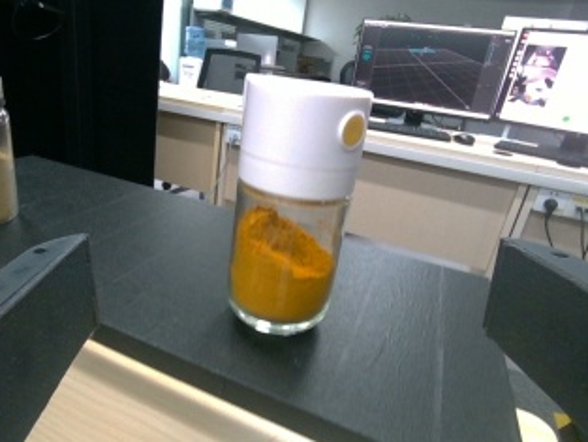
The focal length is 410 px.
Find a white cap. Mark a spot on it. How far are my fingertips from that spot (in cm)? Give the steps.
Where the fingertips would meet: pixel (283, 243), depth ≈ 11.2 cm
White cap: pixel (305, 115), depth ≈ 19.5 cm
Ahead = object depth − fingertip depth = 19.5 − 11.2 = 8.3 cm
Right of the fingertips ≈ 1.7 cm
Down from the fingertips ≈ -5.6 cm
Total distance = √(ahead² + right² + down²) = √(8.3² + 1.7² + (-5.6)²) = 10.2 cm
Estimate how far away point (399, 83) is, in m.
2.136
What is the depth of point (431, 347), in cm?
22.3
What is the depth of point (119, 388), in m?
0.347
